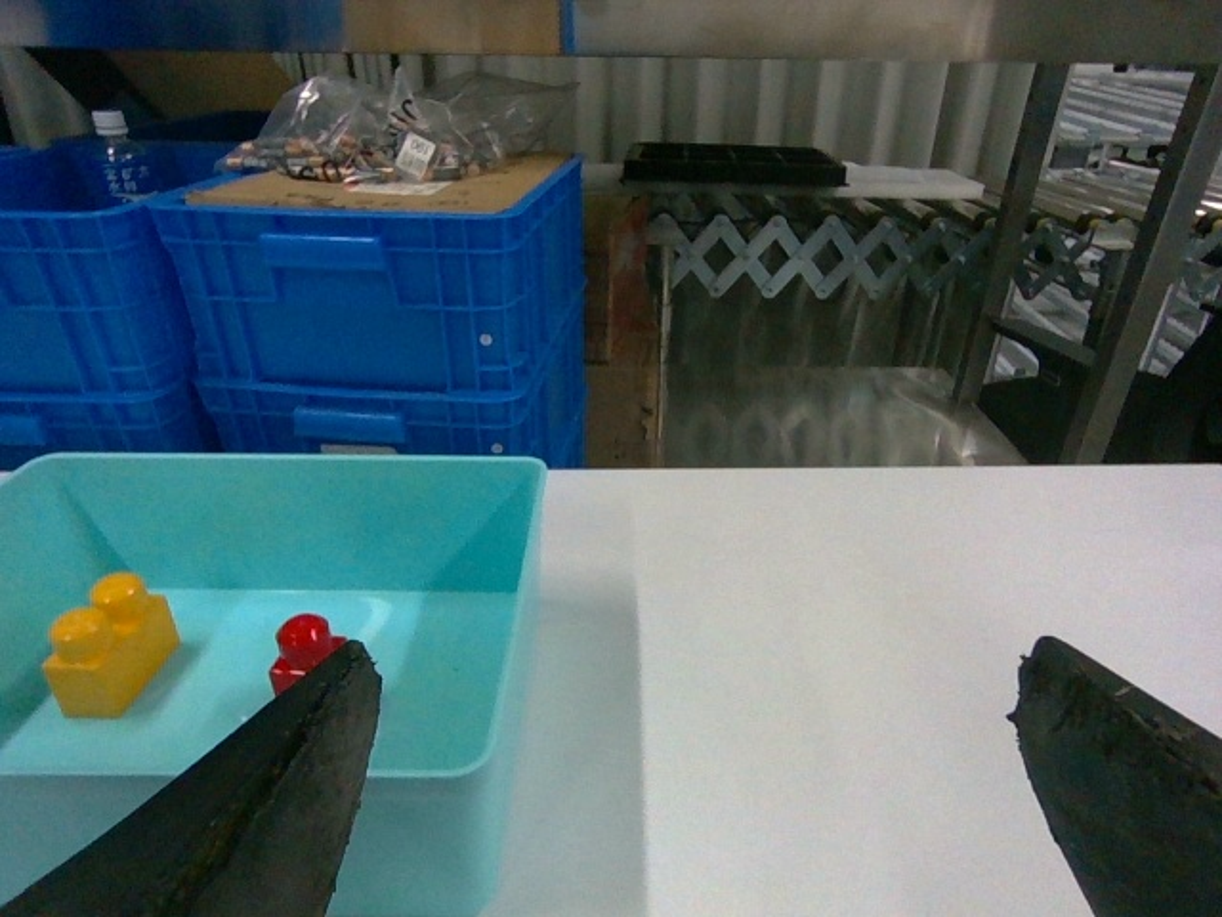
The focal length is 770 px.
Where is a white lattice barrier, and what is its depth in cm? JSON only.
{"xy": [821, 249], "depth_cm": 153.8}
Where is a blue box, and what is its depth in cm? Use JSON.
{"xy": [468, 631], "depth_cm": 47.8}
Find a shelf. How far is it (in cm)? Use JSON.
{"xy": [1146, 287], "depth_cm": 96.0}
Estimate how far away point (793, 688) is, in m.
0.454
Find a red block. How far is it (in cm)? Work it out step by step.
Location: (302, 646)
Edges: (270, 671), (326, 621)
Apparent size = √((326 − 270)² + (671 − 621)²) = 75 px
Real size ≈ 3.7 cm
Depth = focal length × real size ÷ apparent size = 770 × 3.7 ÷ 75 = 38.0 cm
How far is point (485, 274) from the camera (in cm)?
63.8
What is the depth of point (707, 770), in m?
0.402
